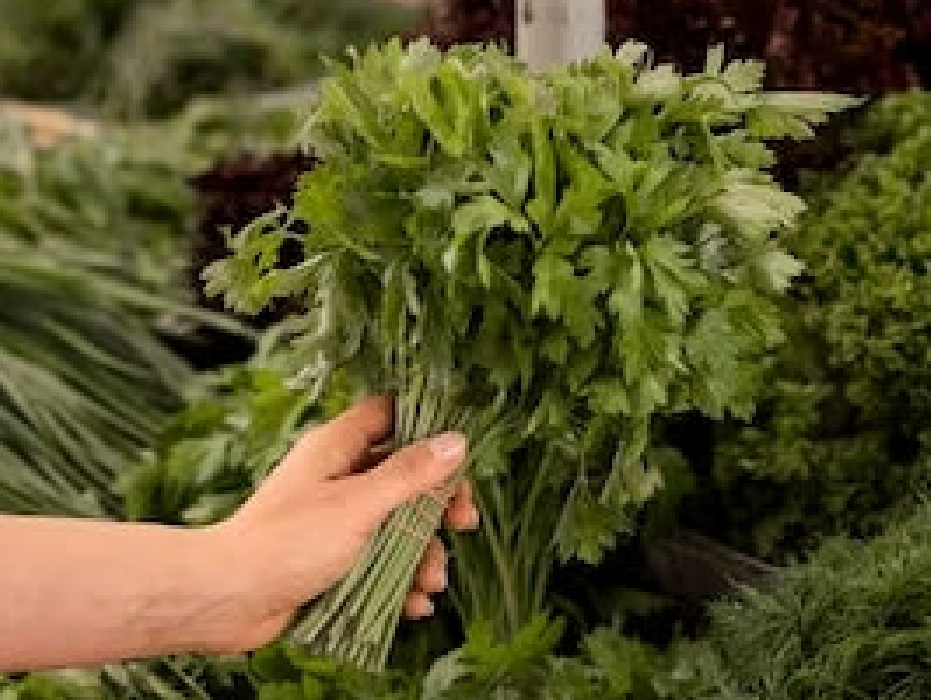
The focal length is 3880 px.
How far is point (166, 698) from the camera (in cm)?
204.6
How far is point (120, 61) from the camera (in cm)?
291.2
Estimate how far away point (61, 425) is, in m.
2.31
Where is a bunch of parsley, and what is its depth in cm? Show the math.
Location: (526, 288)
Edges: (309, 645), (659, 71)
Span in pixels = √((659 − 309)² + (645 − 71)²) = 672 px
True span ≈ 32.9 cm
Depth = focal length × true span ÷ span in pixels = 3880 × 32.9 ÷ 672 = 190.0 cm
